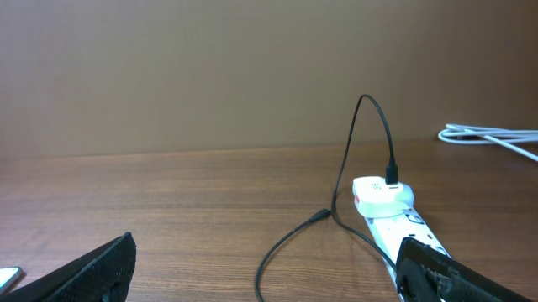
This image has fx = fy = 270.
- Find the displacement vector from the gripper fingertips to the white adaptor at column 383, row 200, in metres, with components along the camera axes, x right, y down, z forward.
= (0.143, 0.027, 0.236)
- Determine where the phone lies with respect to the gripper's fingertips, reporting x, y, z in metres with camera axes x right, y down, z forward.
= (-0.318, 0.122, 0.249)
